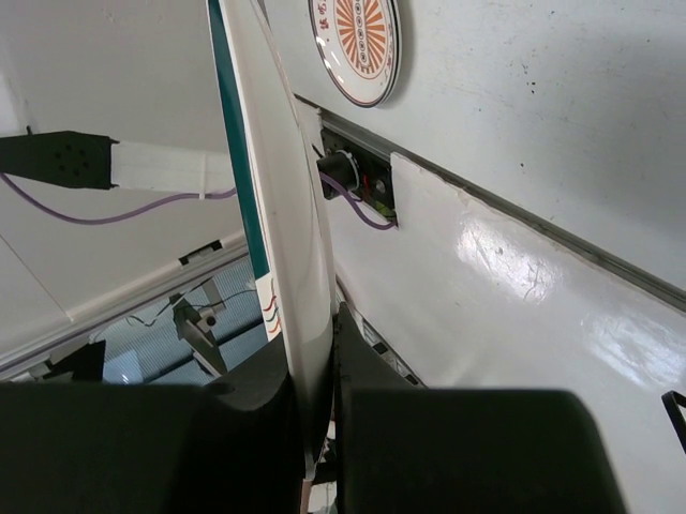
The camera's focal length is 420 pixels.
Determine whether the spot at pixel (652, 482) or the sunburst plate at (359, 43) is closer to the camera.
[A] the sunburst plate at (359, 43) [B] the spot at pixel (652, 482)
[B]
